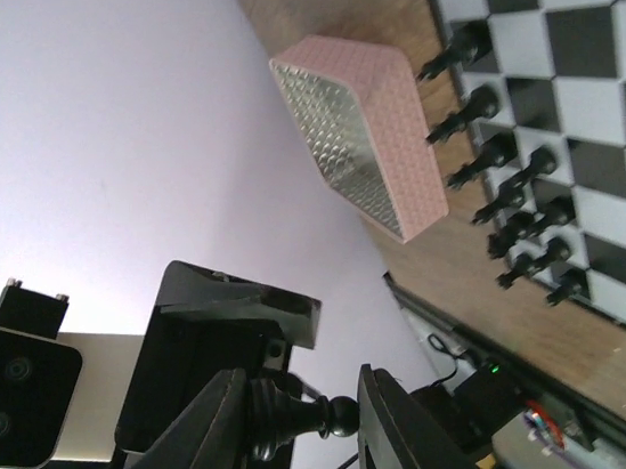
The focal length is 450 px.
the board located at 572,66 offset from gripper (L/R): right by 5 inches
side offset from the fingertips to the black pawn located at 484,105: right by 4 inches
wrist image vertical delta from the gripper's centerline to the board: up by 2 inches
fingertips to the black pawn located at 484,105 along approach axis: 7 inches
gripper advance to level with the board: 5 inches
